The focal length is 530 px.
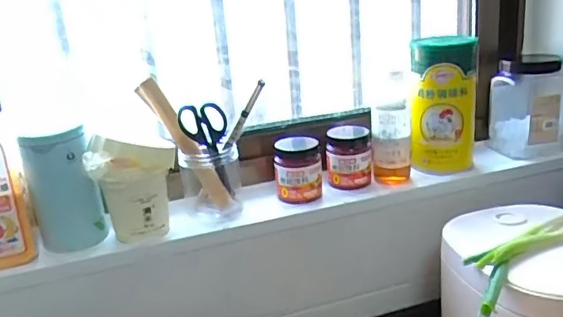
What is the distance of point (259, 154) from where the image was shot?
86.1 cm

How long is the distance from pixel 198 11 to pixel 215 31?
7.0cm

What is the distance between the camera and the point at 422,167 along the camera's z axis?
834 mm

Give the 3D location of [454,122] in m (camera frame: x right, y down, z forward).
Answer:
(0.260, -0.054, 0.790)

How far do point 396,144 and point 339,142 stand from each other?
8.4 centimetres

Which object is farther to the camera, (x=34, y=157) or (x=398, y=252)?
(x=398, y=252)

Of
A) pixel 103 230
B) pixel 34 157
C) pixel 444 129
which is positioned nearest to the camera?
pixel 34 157

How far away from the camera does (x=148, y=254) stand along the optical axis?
2.260 ft

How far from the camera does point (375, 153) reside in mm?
798

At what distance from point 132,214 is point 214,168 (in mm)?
122

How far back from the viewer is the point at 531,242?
62.7cm

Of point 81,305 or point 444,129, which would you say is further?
point 444,129

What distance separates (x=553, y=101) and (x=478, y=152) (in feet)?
0.479

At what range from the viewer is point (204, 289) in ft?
2.375

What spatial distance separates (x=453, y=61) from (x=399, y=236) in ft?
0.931

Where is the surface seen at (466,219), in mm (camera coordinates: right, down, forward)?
(260, 85, 741)

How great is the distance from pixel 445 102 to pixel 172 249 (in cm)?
45.4

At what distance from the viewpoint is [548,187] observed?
84.8 centimetres

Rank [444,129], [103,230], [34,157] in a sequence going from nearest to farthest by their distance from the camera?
[34,157] → [103,230] → [444,129]

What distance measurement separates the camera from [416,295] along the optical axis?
32.82 inches

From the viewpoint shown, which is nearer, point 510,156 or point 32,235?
point 32,235

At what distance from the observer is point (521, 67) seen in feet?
2.904

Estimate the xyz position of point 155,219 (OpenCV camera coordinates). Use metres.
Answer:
(-0.166, 0.081, 0.696)
